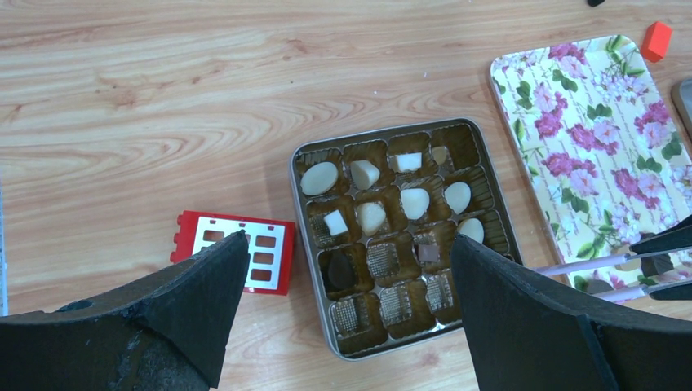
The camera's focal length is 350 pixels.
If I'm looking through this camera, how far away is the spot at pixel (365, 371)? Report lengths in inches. 12.8 inches
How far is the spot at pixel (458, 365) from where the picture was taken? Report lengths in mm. 339 millimeters
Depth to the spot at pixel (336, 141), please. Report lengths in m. 0.310 meters
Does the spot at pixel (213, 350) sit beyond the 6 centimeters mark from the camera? yes
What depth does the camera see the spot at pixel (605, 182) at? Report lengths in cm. 40.2 centimeters
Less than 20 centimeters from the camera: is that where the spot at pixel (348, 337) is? no
